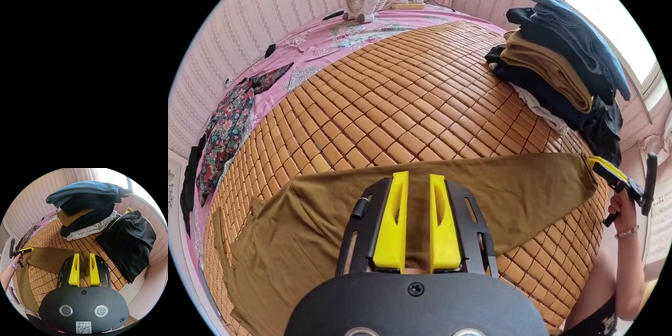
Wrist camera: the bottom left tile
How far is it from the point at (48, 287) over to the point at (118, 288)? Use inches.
Around 10.6 in.
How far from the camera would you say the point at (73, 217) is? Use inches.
The camera is 5.7 in from the point at (73, 217).
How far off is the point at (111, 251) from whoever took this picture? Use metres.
Estimated at 0.166 m.
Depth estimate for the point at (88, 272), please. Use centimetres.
I'd estimate 15.7 cm.
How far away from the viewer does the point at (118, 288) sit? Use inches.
Close to 4.6 in.
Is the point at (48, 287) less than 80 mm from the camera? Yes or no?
No.
